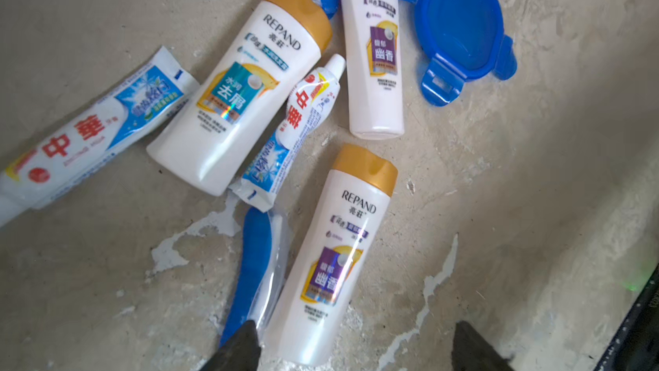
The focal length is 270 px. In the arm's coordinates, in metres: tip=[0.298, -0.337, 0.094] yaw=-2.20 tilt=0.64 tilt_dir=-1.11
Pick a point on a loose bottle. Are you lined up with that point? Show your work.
Loose bottle: pixel (332, 257)
Spot straight below the gripper: (324, 295)
Gap right in the picture ≈ 0.004 m
Gap up in the picture ≈ 0.019 m
Picture right, in the arm's axes = (cos(yaw), sin(yaw)) = (cos(-2.20), sin(-2.20)) = (-0.589, -0.808)
Picture up, in the arm's axes = (-sin(yaw), cos(yaw)) = (0.808, -0.589)
Move = gap right × picture right + gap up × picture up = 0.004 × (-0.589, -0.808) + 0.019 × (0.808, -0.589) = (0.013, -0.014) m
Target = tip + move = (0.298, -0.337) + (0.013, -0.014) = (0.311, -0.351) m
Distance to move = √(0.013² + (-0.014)²) = 0.019 m
Lined up (within 0.02 m)? 0.019 < 0.02, so yes
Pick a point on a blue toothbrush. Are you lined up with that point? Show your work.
Blue toothbrush: pixel (253, 269)
Spot straight below the gripper: (324, 295)
Gap right in the picture ≈ -0.037 m
Gap up in the picture ≈ 0.014 m
Picture right, in the arm's axes = (cos(yaw), sin(yaw)) = (cos(-2.20), sin(-2.20)) = (-0.589, -0.808)
Picture up, in the arm's axes = (-sin(yaw), cos(yaw)) = (0.808, -0.589)
Move = gap right × picture right + gap up × picture up = -0.037 × (-0.589, -0.808) + 0.014 × (0.808, -0.589) = (0.033, 0.022) m
Target = tip + move = (0.298, -0.337) + (0.033, 0.022) = (0.331, -0.315) m
Distance to move = √(0.033² + 0.022²) = 0.040 m
Lined up (within 0.02 m)? 0.040 ≥ 0.02, so no
